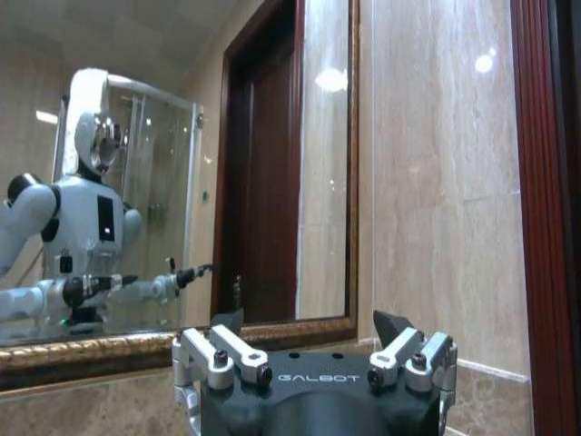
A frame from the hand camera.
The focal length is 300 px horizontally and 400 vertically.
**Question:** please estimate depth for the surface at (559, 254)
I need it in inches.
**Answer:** About 21.3 inches.

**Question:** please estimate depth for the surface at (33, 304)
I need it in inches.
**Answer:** About 32.0 inches.

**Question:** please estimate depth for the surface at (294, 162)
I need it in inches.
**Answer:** About 48.0 inches.

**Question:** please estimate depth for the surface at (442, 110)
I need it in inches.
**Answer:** About 30.1 inches.

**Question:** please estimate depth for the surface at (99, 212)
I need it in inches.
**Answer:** About 42.5 inches.

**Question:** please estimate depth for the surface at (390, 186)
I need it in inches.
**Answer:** About 33.8 inches.

